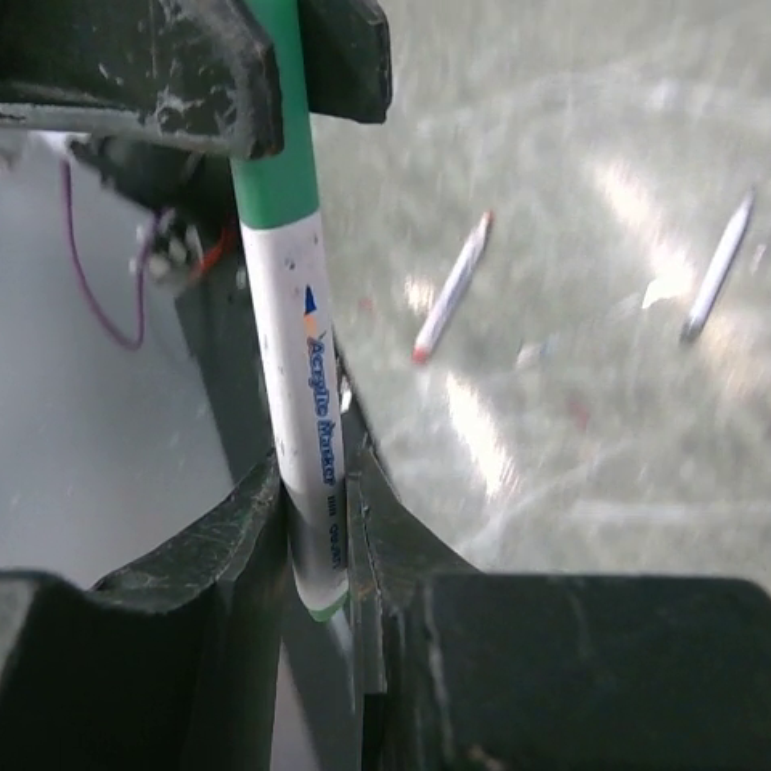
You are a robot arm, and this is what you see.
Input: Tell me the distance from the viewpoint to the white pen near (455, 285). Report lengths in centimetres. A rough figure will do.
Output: 43 cm from the camera.
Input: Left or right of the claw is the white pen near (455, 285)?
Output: It's right for the white pen near (455, 285).
